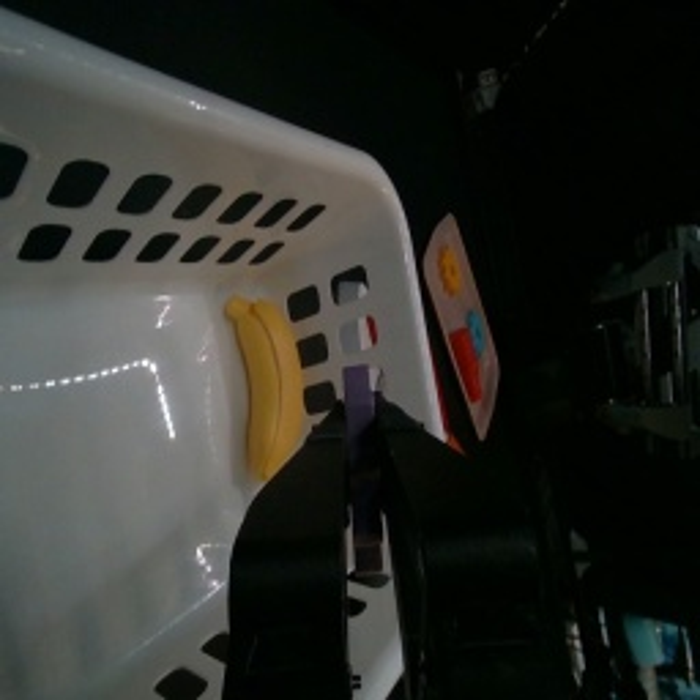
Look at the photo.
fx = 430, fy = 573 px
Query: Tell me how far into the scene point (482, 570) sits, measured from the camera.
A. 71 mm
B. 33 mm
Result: A
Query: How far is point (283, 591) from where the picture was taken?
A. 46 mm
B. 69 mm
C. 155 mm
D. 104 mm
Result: B
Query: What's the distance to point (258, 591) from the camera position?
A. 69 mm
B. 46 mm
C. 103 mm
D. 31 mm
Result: A
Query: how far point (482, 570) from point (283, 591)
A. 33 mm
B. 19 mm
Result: A
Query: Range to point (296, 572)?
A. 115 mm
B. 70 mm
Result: B
